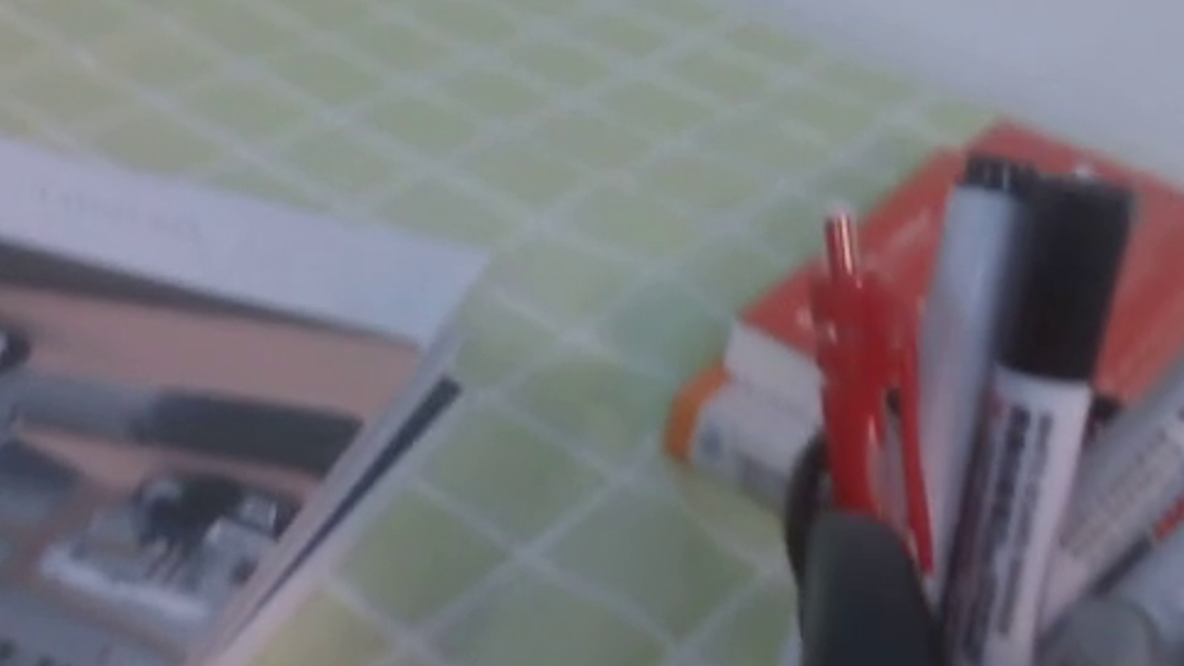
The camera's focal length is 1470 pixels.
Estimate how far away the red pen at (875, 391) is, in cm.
24.2
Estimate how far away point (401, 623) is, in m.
0.347
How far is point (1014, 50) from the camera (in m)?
0.604
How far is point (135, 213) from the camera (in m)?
0.423
